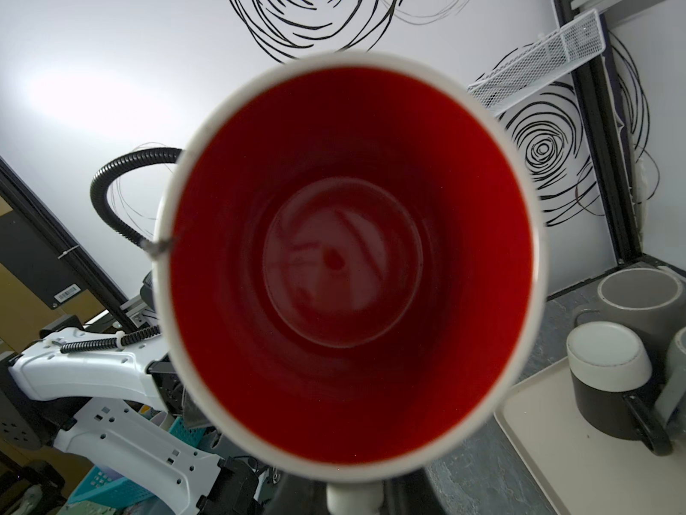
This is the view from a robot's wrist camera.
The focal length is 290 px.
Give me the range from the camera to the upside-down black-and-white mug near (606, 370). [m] Somewhere near 0.303 m.
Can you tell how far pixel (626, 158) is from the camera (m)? Somewhere near 0.491 m.
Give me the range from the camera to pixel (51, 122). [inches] Around 22.3 in.
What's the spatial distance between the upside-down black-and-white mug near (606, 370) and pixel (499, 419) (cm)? approx 16.7 cm
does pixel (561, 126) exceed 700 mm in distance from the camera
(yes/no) no
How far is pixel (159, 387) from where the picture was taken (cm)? 29.1 cm, roughly.
